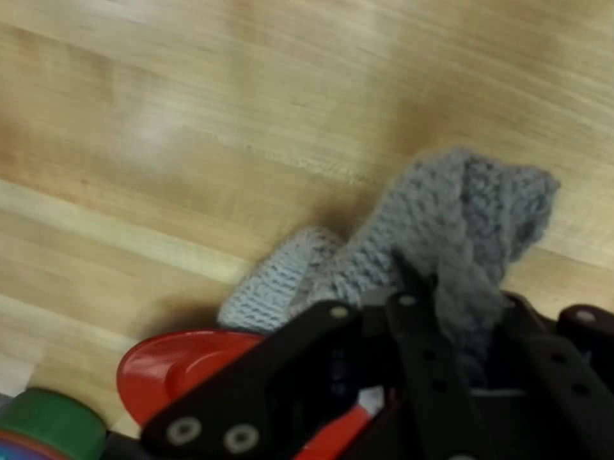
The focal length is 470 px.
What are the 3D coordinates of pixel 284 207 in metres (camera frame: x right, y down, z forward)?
(-0.012, -0.012, 0.255)

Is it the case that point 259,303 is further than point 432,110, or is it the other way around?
point 259,303

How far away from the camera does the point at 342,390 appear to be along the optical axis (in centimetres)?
12.0

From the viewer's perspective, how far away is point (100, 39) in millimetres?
221

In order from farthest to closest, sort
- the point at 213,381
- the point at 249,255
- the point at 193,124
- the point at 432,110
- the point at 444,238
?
1. the point at 249,255
2. the point at 193,124
3. the point at 432,110
4. the point at 444,238
5. the point at 213,381

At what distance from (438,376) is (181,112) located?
0.624 ft

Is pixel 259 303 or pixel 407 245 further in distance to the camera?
pixel 259 303

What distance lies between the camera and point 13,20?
22.8cm

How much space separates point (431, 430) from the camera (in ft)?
0.24

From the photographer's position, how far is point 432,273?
0.14 meters

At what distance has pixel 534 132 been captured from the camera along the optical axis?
0.622 ft

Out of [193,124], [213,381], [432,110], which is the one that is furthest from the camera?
[193,124]

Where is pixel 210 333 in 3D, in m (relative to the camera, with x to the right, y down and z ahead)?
(-0.061, 0.067, 0.308)

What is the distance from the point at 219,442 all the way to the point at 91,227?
264 mm

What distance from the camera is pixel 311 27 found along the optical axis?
0.19m

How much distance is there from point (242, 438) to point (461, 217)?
8.3 centimetres

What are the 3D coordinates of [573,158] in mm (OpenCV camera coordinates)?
(114, -31, 192)

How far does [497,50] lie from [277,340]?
5.50 inches

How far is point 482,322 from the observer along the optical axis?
115mm

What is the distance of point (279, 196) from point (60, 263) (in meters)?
0.19

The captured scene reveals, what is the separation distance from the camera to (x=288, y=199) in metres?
0.25

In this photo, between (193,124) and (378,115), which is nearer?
(378,115)

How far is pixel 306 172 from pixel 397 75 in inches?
2.67
